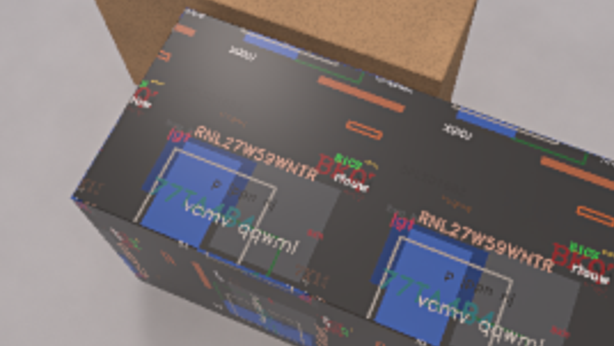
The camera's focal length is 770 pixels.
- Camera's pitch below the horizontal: 66°
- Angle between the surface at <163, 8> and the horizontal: 90°
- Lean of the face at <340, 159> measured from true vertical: 90°
